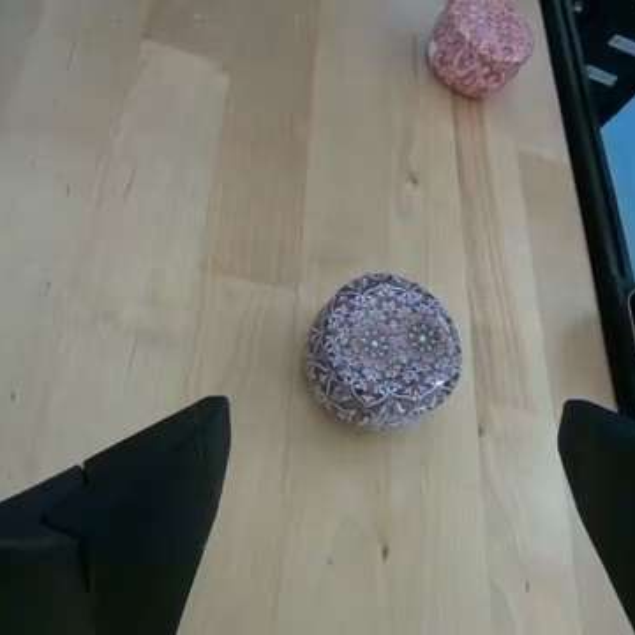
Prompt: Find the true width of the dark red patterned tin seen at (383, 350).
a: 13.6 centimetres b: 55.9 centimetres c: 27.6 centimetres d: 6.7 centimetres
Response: d

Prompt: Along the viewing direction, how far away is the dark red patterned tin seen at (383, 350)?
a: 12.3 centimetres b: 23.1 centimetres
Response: b

